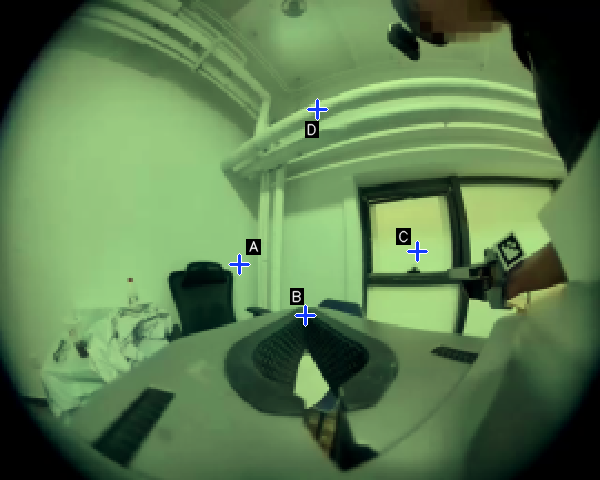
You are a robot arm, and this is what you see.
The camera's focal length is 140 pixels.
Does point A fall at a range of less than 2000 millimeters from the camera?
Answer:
yes
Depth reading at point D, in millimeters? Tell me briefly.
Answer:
Maybe 689 millimeters.
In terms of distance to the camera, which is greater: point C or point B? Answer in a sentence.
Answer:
I think point C.
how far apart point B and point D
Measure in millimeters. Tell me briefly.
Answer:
Approximately 1043 millimeters.
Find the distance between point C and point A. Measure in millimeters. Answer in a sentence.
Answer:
My estimate is 1692 millimeters.
